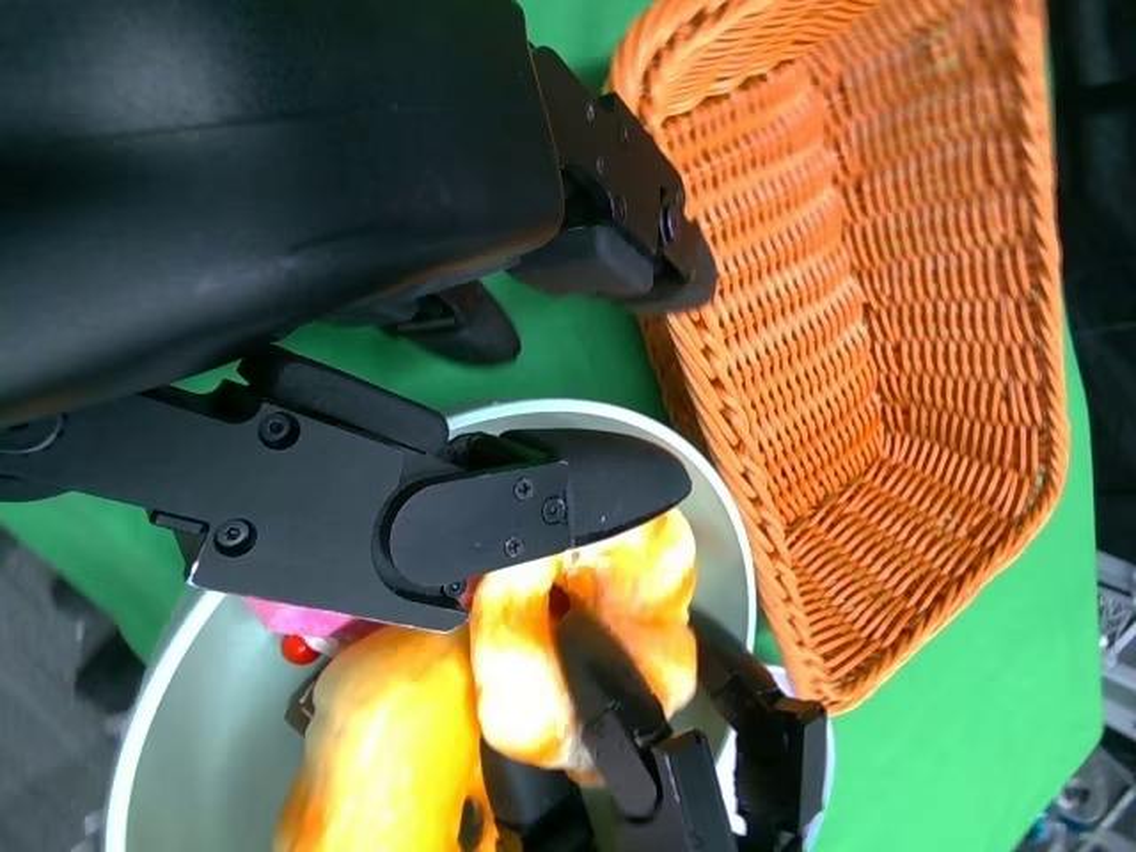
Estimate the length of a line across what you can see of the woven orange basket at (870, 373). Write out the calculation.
True size ≈ 18.6 cm
Opposite edges: (654, 361), (1060, 337)
Apparent size = √((1060 − 654)² + (361 − 337)²) = 407 px
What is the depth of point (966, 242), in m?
0.31
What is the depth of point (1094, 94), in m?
0.69
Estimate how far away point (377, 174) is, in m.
0.06
